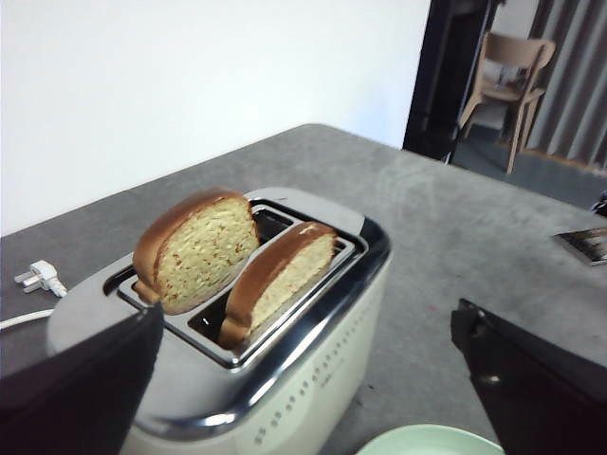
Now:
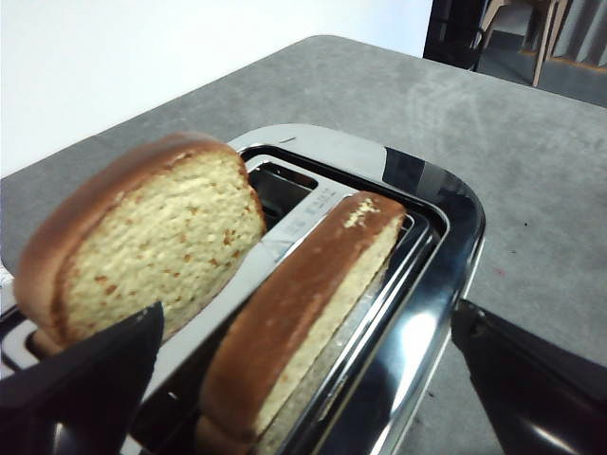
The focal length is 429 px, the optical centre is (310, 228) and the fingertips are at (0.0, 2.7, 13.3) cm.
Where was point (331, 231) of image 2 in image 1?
[292, 235]
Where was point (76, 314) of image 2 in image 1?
[162, 271]
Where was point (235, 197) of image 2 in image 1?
[244, 225]
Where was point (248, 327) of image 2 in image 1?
[251, 271]
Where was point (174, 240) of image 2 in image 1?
[210, 243]
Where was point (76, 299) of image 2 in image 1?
[164, 263]
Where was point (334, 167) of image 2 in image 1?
[304, 214]
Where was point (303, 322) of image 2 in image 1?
[276, 269]
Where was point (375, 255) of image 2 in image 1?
[316, 254]
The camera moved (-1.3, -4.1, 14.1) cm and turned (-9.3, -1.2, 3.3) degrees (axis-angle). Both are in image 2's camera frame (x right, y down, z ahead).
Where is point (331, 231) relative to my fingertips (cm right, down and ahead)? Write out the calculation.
Same point in image 1: (292, 235)
Lens distortion: small
With the camera's turn undone = (292, 235) rotated by (9.3, 1.2, -3.3) degrees = (299, 166)
Parallax in y = 166 - 231 = -65 px
Pixels from centre = 166 - 228 = -62 px
Depth = (focal length · move down - pixels from centre · move ahead) / parallax = (429 · (-4.1) - (-62) · 14.1) / (-65) = (-1758.9 - (-874.2)) / (-65) = -884.7 / (-65) = 13.6 cm
Right of the camera = (x - centre x) · depth / focal length = (331 - 310) · 13.6 / 429 = 0.7 cm
Down from the camera = (y - centre y) · depth / focal length = (231 - 228) · 13.6 / 429 = 0.1 cm
Offset = (right, down, depth) - fingertips = (0.7, 0.1, 13.6) - (0.0, 2.7, 13.3) = (0.7, -2.6, 0.3) cm
Between the fingers? no
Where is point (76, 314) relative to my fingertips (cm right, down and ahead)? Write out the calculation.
Same point in image 1: (162, 271)
Lens distortion: small
With the camera's turn undone = (162, 271) rotated by (9.3, 1.2, -3.3) degrees = (173, 209)
Parallax in y = 209 - 314 = -105 px
Pixels from centre = 209 - 228 = -19 px
Depth = (focal length · move down - pixels from centre · move ahead) / parallax = (429 · (-4.1) - (-19) · 14.1) / (-105) = (-1758.9 - (-267.9)) / (-105) = -1491 / (-105) = 14.2 cm
Right of the camera = (x - centre x) · depth / focal length = (76 - 310) · 14.2 / 429 = -7.7 cm
Down from the camera = (y - centre y) · depth / focal length = (314 - 228) · 14.2 / 429 = 2.8 cm
Offset = (right, down, depth) - fingertips = (-7.7, 2.8, 14.2) - (0.0, 2.7, 13.3) = (-7.7, 0.1, 0.9) cm
Between the fingers? no
